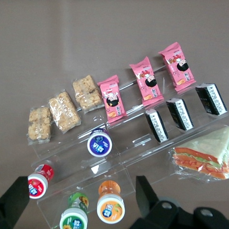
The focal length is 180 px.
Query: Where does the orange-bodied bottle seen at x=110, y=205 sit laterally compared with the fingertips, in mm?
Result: 39 millimeters right
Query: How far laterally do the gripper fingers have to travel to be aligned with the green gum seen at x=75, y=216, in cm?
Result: 3.2 centimeters left
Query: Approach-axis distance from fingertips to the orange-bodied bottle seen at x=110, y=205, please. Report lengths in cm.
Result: 18.4 centimeters
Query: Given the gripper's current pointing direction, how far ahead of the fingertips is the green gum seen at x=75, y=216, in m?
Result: 0.186 meters
